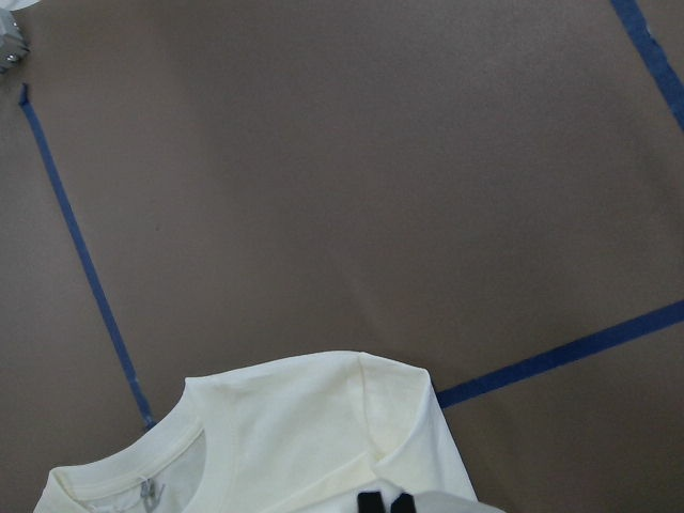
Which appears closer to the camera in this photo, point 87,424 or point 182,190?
point 182,190

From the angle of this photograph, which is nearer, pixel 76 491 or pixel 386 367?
pixel 386 367

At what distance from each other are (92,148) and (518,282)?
1.091ft

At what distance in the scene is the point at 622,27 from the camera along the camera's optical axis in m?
0.26

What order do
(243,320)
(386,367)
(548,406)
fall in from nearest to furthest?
(548,406)
(386,367)
(243,320)

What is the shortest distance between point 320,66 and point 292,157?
61 millimetres

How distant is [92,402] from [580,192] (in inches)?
15.14

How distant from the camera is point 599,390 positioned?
26.7 centimetres

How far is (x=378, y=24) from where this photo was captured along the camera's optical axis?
0.31 m

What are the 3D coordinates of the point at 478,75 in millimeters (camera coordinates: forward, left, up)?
(286, -78, 104)

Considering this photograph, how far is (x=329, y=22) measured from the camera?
12.50 inches

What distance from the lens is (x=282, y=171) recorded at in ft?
1.09

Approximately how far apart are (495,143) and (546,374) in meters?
0.13

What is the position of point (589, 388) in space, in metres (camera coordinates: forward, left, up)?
(0.268, -0.134, -0.073)

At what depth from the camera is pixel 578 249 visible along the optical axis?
0.27 metres

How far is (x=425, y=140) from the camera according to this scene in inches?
11.69

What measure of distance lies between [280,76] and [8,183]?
26.9cm

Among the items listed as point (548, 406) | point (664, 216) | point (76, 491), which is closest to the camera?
point (664, 216)

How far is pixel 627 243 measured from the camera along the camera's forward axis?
0.855 feet

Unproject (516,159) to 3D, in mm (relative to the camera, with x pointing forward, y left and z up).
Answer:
(279, -98, 54)

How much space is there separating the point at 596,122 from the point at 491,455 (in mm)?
196

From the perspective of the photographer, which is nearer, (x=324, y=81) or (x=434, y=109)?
(x=434, y=109)

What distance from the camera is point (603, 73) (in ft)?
0.86
